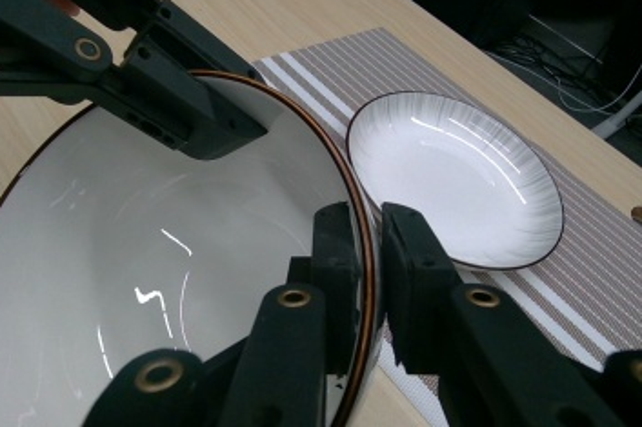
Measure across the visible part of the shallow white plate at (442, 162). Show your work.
Real size ≈ 17.9 cm
Edge pixels: (361, 110), (553, 245)
Apparent size = √((553 - 361)² + (245 - 110)²) = 235 px
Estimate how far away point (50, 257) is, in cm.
12.0
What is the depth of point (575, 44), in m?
1.978
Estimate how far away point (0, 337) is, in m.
0.106
